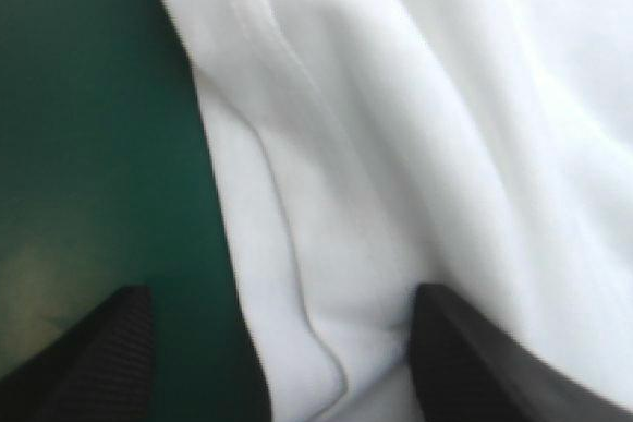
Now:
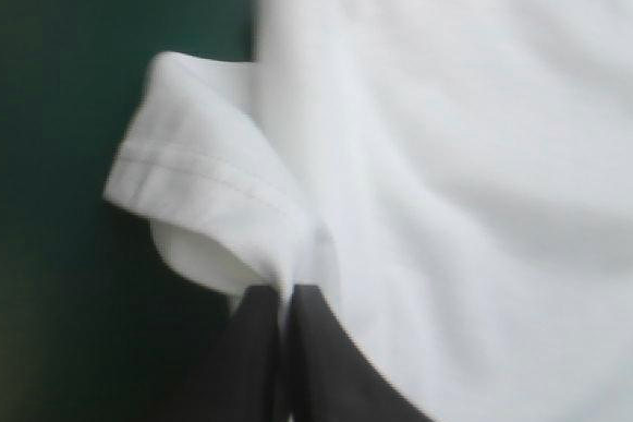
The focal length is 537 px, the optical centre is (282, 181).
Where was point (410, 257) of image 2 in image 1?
[599, 255]
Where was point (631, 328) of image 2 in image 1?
out of view
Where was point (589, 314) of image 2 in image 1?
out of view
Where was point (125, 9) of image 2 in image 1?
out of view
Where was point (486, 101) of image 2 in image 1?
out of view
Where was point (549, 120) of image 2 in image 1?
out of view
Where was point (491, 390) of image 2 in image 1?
out of view
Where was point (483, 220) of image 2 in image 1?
out of view
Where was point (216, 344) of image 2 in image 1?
on the gripper
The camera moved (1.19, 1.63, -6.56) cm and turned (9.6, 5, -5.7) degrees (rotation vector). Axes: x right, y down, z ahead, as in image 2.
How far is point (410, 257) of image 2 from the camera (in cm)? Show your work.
Same point in image 1: (599, 255)
Lens distortion: small
Corrected for the turn = (599, 255) rotated by (-9.6, -5, 5.7) degrees = (537, 373)
Shift in x = 537 - 410 = 127 px
Pixels from centre = 537 - 282 = 255 px
Depth = (focal length * move right - pixels from centre * move ahead) / shift = (537 * 1.19 - 255 * (-6.56)) / 127 = (639.03 - (-1672.8)) / 127 = 2311.83 / 127 = 18.2 cm
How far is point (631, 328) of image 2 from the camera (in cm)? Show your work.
Same point in image 1: out of view, so can't triangulate
Estimated depth: about 19.1 cm
